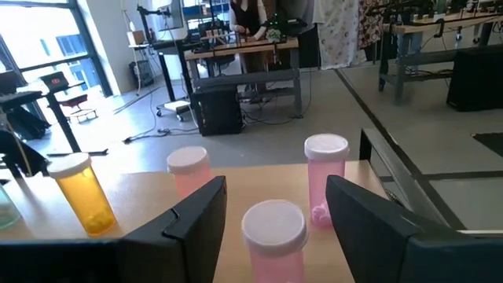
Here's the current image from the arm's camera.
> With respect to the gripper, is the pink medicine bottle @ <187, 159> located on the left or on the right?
Left
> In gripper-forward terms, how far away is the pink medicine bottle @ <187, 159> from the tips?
About 52mm
